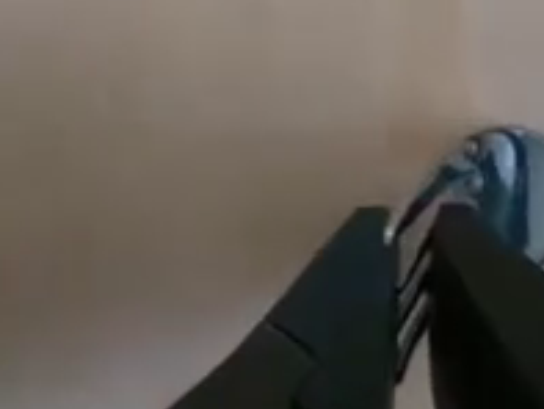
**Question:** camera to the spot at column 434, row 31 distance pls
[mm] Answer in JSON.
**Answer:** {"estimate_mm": 107}

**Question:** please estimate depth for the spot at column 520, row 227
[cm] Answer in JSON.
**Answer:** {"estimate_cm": 12.0}

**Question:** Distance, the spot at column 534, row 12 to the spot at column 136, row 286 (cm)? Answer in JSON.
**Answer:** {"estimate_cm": 6.2}

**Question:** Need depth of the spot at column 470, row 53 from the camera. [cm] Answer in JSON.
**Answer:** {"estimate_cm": 11.1}

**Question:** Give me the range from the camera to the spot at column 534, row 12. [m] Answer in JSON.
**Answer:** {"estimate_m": 0.114}

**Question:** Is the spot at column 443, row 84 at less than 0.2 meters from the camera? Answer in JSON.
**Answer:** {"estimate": true}

